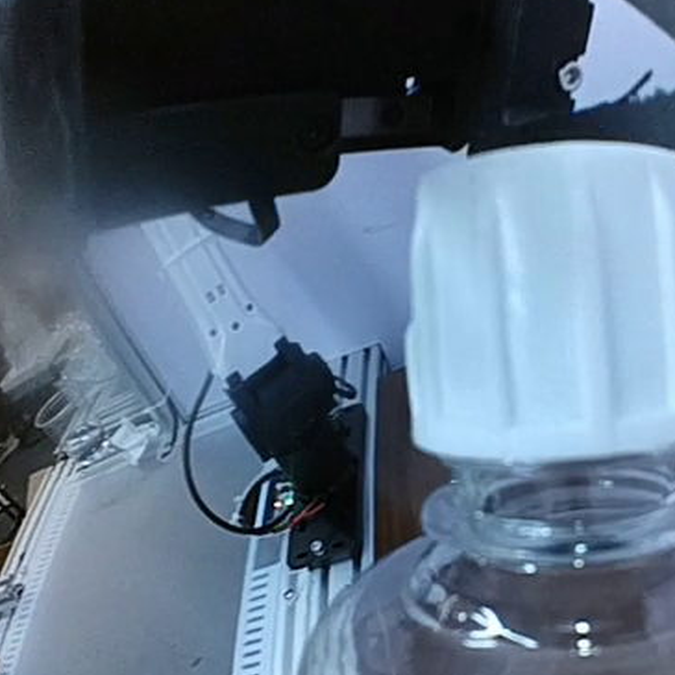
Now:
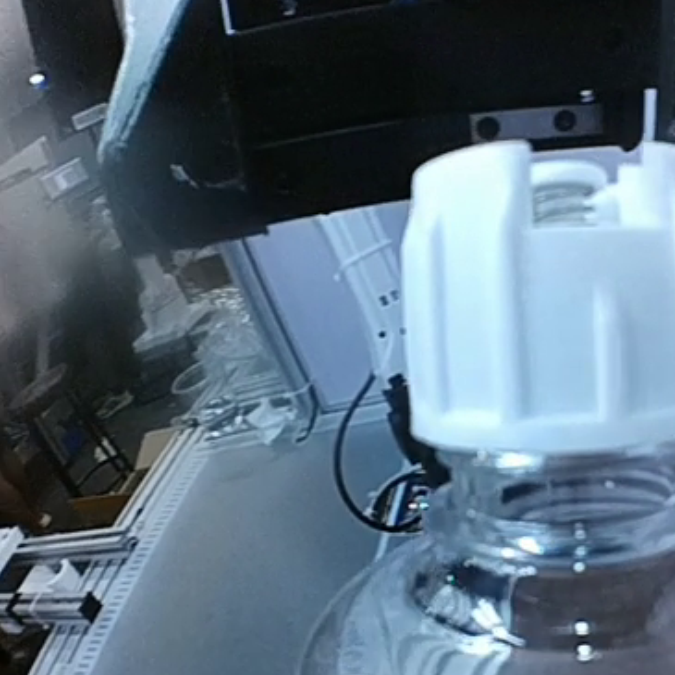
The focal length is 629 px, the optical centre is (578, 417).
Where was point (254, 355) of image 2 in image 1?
[114, 376]
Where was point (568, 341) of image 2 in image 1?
moved
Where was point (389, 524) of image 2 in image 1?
[256, 526]
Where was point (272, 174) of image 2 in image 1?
moved
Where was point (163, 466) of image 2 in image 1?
[40, 506]
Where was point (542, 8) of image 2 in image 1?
out of view
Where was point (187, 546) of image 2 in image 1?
[70, 583]
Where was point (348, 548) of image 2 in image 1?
[223, 559]
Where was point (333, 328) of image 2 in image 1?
[181, 334]
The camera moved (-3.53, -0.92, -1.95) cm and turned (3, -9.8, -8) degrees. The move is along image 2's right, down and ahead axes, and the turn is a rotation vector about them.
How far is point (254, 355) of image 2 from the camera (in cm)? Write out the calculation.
Match in image 1: (114, 376)
Lens distortion: too large to triangulate
Depth by eye ≈ 92.6 cm
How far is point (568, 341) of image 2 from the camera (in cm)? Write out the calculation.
Match in image 1: it moved, so can't triangulate
Depth by eye ≈ 5.3 cm
